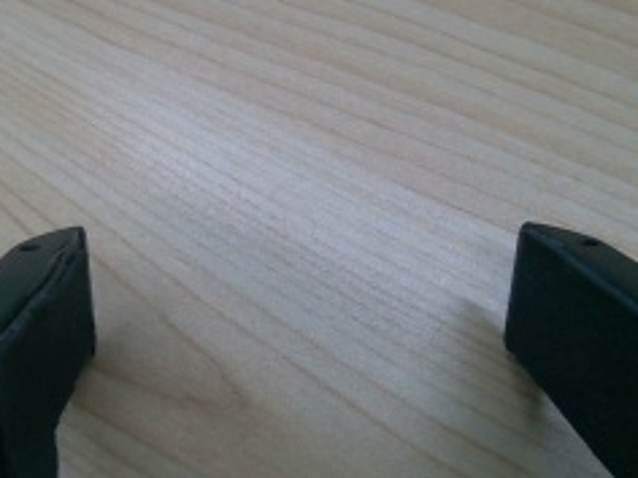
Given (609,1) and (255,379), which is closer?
(255,379)

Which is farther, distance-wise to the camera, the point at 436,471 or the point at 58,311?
the point at 436,471

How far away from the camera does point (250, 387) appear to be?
10.5cm

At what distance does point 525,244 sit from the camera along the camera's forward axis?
0.296 feet

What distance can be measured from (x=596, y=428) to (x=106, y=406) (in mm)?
75

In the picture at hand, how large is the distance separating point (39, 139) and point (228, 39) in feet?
0.169

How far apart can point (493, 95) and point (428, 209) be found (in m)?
0.036

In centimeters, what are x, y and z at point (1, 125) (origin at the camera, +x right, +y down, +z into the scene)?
(-7.1, -2.6, 12.4)

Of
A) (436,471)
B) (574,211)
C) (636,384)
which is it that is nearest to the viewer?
(636,384)

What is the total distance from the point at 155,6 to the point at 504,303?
0.359ft

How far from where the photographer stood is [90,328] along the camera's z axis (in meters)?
0.102

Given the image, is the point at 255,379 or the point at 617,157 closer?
the point at 255,379

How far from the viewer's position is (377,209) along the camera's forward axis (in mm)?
124

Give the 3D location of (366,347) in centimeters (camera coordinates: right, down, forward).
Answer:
(0.8, 2.0, 11.0)

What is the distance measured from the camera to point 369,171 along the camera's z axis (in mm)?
128

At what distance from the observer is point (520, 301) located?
3.72 inches

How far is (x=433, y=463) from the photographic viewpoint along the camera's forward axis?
0.336ft

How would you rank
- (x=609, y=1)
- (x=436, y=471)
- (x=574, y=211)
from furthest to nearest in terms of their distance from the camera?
1. (x=609, y=1)
2. (x=574, y=211)
3. (x=436, y=471)

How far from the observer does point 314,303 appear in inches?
4.46

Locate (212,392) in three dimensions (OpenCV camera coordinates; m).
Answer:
(-0.019, 0.027, 0.103)

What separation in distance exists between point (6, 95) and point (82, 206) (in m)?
0.037

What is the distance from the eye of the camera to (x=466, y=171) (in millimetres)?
131
